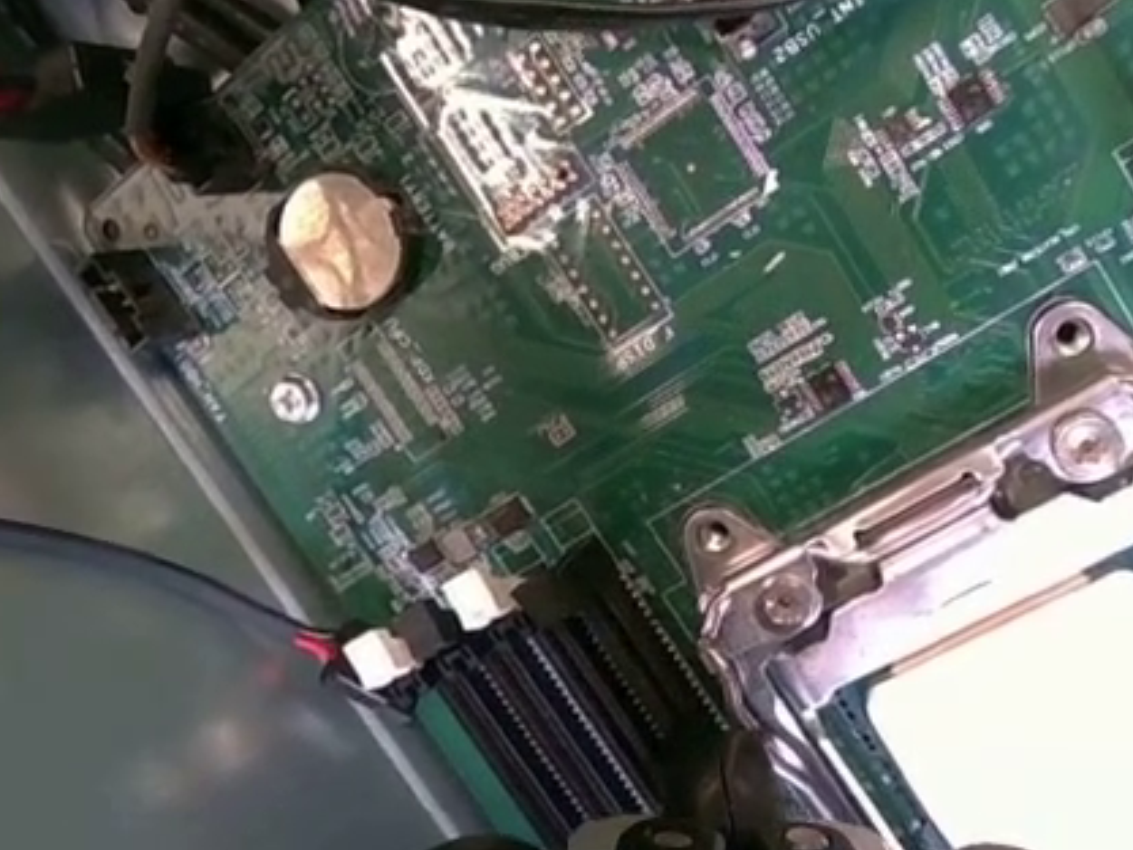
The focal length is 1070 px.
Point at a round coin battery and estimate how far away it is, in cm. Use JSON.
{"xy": [340, 240], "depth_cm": 15.7}
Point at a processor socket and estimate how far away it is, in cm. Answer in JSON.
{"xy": [1069, 449], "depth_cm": 13.8}
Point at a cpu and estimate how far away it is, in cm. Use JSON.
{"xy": [1069, 723], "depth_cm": 14.7}
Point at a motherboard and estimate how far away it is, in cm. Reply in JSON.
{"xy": [661, 305], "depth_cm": 15.3}
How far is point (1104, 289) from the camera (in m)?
0.138
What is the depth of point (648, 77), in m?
0.145
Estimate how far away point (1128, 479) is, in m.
0.137
